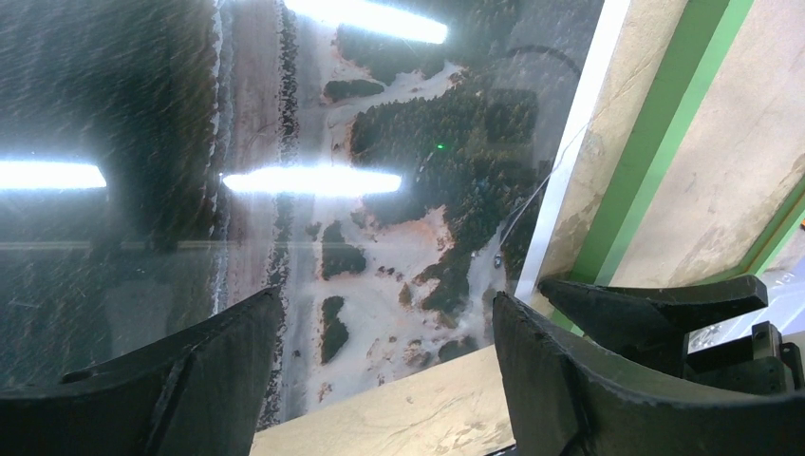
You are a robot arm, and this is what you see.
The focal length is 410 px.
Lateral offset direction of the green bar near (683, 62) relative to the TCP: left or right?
Right
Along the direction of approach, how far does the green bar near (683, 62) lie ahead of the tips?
12.7 centimeters
